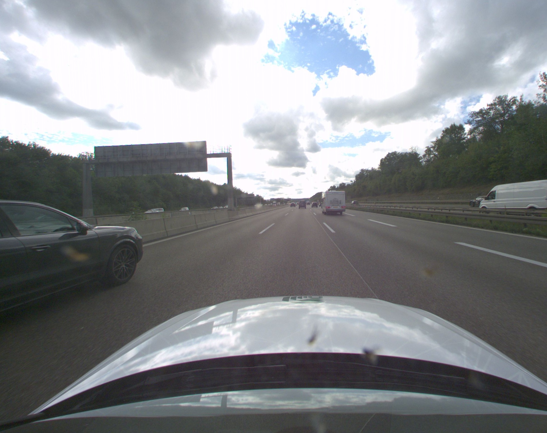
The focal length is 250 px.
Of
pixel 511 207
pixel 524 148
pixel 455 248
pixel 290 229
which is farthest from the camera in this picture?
pixel 524 148

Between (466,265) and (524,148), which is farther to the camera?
(524,148)

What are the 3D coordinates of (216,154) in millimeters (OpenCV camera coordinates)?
(-7186, -7747, 32026)

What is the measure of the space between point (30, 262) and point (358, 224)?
15166 millimetres

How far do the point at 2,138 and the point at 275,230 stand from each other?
7524cm

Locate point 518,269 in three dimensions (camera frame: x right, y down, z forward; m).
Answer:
(5.19, 1.11, 4.82)

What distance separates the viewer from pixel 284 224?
56.2 ft

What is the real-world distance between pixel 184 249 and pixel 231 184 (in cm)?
2401

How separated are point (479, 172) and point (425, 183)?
62.9 ft

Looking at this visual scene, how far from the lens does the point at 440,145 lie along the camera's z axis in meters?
62.4

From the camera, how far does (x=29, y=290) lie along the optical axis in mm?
3610

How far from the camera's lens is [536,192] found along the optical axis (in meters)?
14.9

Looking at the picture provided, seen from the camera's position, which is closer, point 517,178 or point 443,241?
point 443,241

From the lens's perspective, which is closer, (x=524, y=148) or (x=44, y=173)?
(x=524, y=148)

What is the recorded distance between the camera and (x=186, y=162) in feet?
109

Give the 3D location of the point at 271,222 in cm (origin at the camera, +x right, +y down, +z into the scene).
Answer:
(-7, 42, 1962)

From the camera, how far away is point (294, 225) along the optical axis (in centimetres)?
1641

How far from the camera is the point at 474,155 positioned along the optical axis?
40186 mm

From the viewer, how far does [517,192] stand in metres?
16.4

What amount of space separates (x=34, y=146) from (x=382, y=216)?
75045 mm

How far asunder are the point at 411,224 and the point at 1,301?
15.9 metres

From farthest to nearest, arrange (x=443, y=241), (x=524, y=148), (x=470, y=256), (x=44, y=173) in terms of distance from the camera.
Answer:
(x=44, y=173)
(x=524, y=148)
(x=443, y=241)
(x=470, y=256)

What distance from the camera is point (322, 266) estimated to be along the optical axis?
5862 mm
